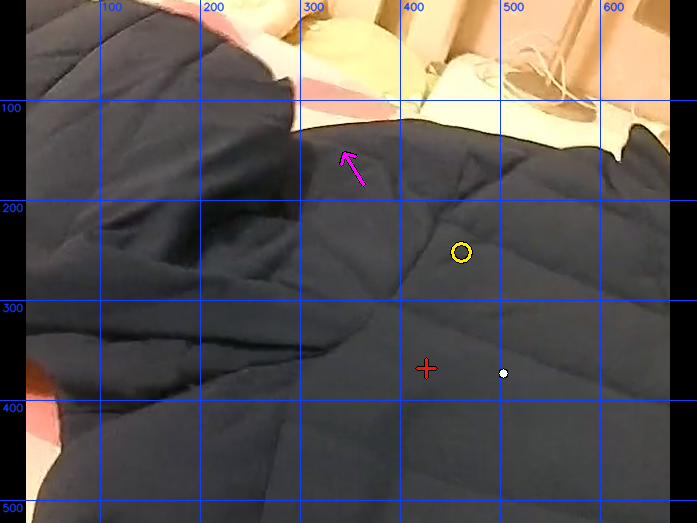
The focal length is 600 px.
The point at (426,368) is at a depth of 6.6 inches.
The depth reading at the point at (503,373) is 6.7 inches.
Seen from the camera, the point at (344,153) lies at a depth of 9.7 inches.
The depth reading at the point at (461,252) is 8.4 inches.
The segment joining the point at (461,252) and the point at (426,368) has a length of 2.4 inches.
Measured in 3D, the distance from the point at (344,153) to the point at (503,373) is 4.7 inches.
